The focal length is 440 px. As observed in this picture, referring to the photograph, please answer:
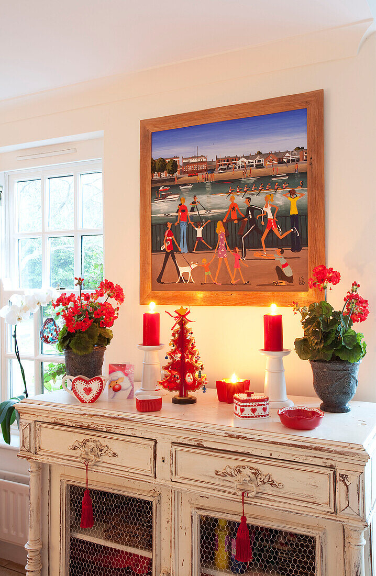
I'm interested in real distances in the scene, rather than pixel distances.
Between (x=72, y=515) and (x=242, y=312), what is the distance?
1.01 meters

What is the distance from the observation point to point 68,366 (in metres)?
1.68

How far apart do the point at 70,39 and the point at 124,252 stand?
859mm

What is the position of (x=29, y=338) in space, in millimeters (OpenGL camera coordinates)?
(-873, -278, -2406)

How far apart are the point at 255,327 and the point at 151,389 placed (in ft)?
1.54

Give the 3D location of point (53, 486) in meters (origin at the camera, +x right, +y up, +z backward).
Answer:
(-0.51, -0.76, -1.67)

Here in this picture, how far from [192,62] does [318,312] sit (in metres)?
1.16

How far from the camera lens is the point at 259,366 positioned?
172cm

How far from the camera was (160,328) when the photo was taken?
1922 mm

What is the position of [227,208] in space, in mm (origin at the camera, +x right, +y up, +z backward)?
(158, 319, -1752)

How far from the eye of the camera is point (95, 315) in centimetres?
164

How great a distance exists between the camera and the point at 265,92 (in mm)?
1715

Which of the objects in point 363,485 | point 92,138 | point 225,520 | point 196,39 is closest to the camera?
point 363,485

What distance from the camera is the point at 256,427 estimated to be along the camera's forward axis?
50.4 inches

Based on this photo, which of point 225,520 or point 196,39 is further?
point 196,39

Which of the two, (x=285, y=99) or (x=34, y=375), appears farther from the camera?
(x=34, y=375)

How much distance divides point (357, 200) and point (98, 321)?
1059 mm

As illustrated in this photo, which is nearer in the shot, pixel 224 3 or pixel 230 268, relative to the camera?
pixel 224 3

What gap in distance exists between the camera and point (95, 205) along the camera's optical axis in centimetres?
225

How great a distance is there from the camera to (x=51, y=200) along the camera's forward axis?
2373 millimetres

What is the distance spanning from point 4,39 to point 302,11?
42.8 inches

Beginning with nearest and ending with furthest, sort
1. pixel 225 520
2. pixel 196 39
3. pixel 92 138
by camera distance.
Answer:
pixel 225 520, pixel 196 39, pixel 92 138

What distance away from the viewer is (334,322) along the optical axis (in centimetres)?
137
